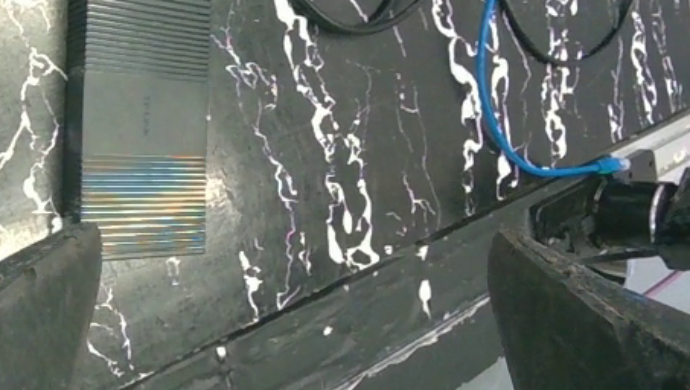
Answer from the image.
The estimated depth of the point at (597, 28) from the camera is 611 mm.
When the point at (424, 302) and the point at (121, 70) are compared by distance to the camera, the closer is the point at (121, 70).
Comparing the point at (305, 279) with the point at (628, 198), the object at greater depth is the point at (628, 198).
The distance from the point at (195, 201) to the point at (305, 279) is 106 mm.
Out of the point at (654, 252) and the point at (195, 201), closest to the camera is the point at (195, 201).
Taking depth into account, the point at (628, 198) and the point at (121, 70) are 447 mm apart.
